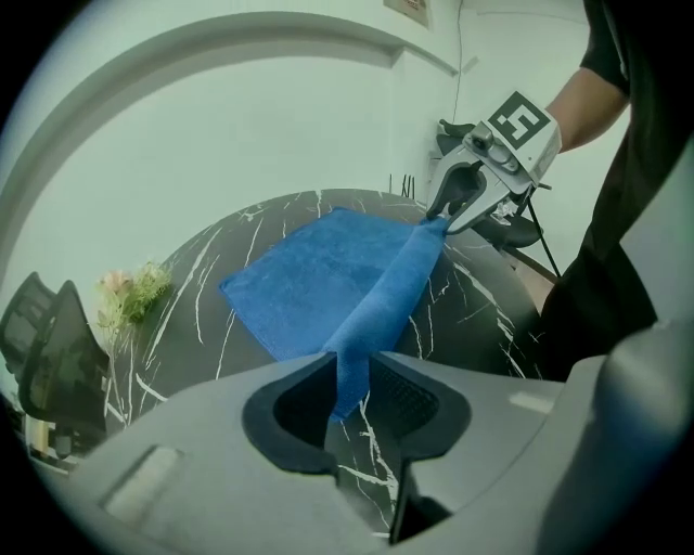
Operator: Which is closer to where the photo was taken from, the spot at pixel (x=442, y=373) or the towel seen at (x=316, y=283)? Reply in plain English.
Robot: Going with the spot at pixel (x=442, y=373).
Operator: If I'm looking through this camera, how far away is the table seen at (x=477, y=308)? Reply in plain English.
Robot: It's roughly 0.164 m from the lens.
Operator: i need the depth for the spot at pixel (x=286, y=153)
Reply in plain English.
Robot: It's roughly 0.660 m from the lens.
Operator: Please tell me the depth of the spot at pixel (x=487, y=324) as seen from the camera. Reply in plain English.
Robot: The camera is 0.148 m from the spot at pixel (x=487, y=324).
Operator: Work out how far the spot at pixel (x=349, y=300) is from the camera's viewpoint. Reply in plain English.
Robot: 0.188 m.
